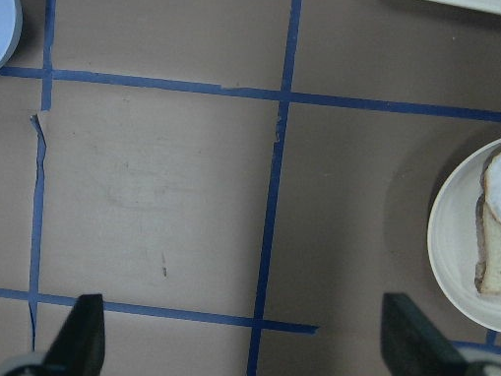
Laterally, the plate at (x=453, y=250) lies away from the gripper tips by 234 millimeters right.
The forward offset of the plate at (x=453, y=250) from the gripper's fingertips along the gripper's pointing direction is 288 millimeters.
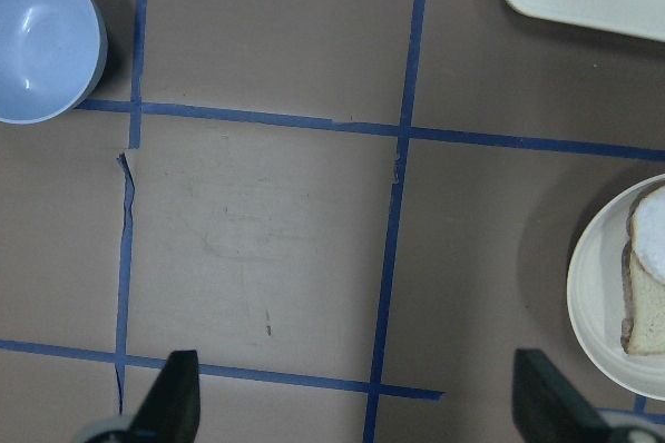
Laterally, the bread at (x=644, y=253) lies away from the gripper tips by 262 millimeters right.
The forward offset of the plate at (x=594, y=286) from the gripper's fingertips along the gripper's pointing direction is 288 millimeters.
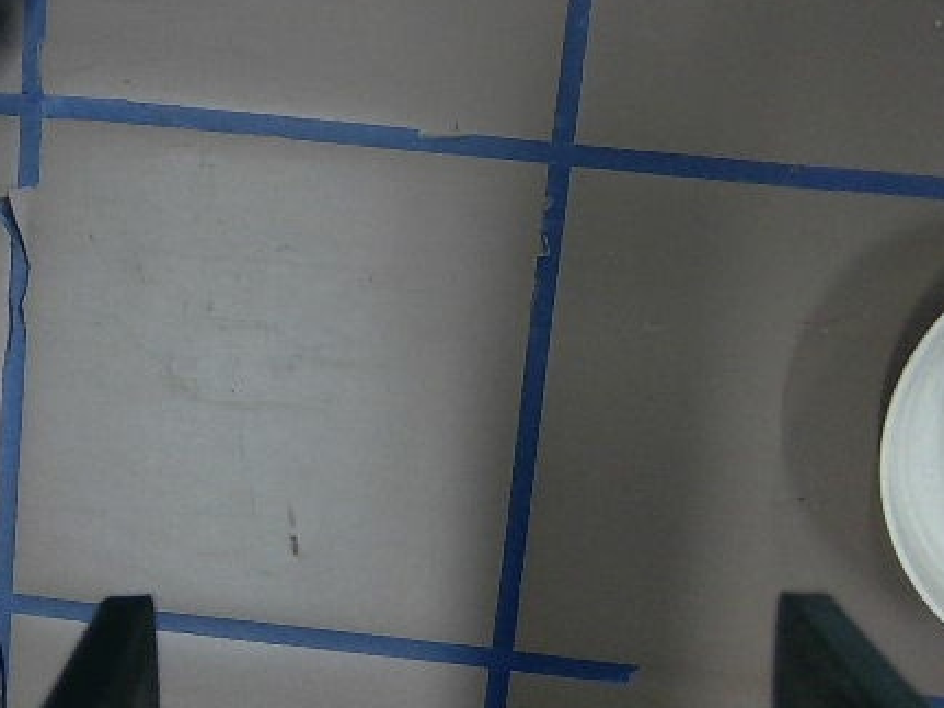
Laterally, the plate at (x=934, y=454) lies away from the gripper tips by 233 millimeters right.
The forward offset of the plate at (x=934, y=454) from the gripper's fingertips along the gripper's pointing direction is 288 millimeters.
